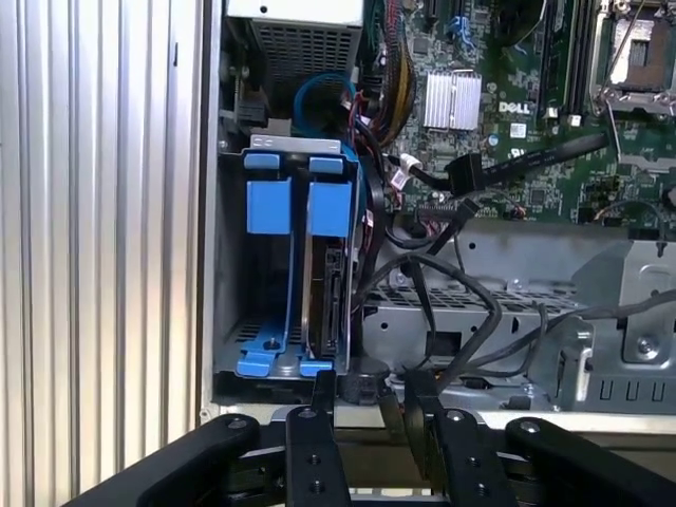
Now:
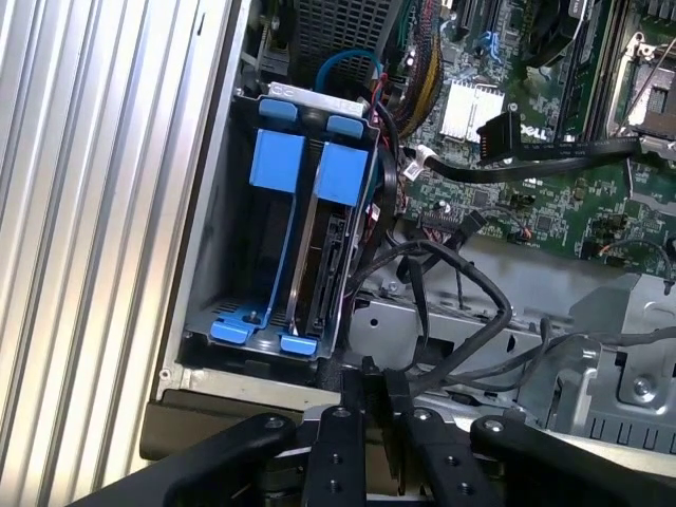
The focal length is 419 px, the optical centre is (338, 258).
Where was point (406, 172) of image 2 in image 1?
[393, 181]
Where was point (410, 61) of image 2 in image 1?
[383, 61]
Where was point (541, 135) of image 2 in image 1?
[524, 110]
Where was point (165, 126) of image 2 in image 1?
[160, 162]
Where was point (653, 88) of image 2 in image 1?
[632, 41]
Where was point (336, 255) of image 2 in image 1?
[337, 282]
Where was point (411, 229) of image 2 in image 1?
[409, 222]
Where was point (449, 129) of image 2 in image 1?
[432, 120]
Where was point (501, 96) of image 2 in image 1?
[478, 79]
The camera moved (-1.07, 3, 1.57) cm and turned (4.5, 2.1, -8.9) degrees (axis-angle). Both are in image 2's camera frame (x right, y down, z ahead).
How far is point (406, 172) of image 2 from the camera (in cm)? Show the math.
In image 1: (393, 181)
Lens distortion: small
Without the rotation = (393, 181) rotated by (-4.5, -2.1, 8.9) degrees = (386, 223)
Parallax in y = 223 - 172 = 51 px
Pixels from centre = 223 - 258 = -35 px
Depth = (focal length · move down - pixels from centre · move ahead) / parallax = (419 · 3 - (-35) · 1.57) / 51 = (1257 - (-54.95)) / 51 = 1311.95 / 51 = 25.7 cm
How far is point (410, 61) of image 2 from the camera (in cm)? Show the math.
In image 1: (383, 61)
Lens distortion: small
Without the rotation = (383, 61) rotated by (-4.5, -2.1, 8.9) degrees = (393, 108)
Parallax in y = 108 - 61 = 47 px
Pixels from centre = 108 - 258 = -150 px
Depth = (focal length · move down - pixels from centre · move ahead) / parallax = (419 · 3 - (-150) · 1.57) / 47 = (1257 - (-235.5)) / 47 = 1492.5 / 47 = 31.8 cm
